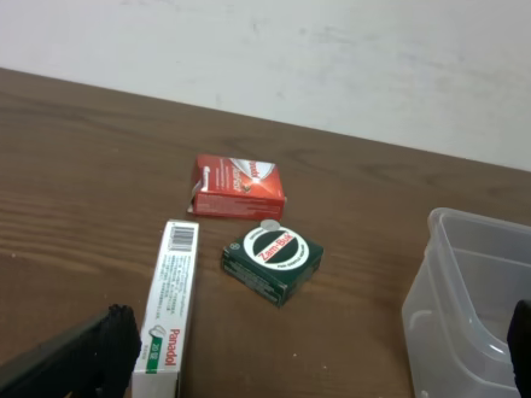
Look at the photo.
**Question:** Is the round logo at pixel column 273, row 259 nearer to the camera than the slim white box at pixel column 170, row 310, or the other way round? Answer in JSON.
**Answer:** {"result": "slim white box"}

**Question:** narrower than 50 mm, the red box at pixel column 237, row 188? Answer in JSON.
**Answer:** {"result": false}

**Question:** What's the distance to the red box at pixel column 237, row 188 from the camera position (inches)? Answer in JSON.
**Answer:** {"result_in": 15.0}

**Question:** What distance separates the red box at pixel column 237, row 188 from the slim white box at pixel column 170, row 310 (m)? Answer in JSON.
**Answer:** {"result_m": 0.170}

